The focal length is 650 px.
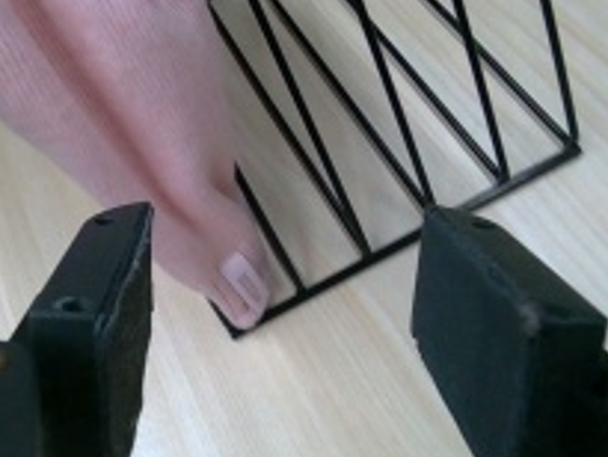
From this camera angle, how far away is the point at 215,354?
10.42 inches

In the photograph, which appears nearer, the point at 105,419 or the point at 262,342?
the point at 105,419

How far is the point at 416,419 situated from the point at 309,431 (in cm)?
3.9

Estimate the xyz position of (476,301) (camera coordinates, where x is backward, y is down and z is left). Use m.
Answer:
(-0.085, 0.009, -0.021)

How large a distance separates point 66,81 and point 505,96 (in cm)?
20.4

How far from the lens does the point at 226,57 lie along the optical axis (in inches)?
13.23

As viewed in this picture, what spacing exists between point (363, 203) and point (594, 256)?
9.0cm

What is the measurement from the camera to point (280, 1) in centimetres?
34.6

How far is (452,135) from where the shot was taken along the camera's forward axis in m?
0.292

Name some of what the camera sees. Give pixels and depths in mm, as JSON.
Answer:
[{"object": "cloth", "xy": [69, 40], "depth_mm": 158}]

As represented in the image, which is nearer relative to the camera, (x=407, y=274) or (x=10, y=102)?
(x=10, y=102)

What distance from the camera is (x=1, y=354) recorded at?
0.066 m

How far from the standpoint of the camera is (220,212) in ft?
0.707

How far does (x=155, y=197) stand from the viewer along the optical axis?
19.4 cm

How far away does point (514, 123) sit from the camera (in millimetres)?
289

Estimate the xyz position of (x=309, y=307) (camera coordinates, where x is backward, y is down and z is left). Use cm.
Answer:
(-26.7, 3.2, -0.2)

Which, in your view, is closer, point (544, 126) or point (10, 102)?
point (10, 102)

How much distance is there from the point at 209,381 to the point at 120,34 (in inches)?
5.91
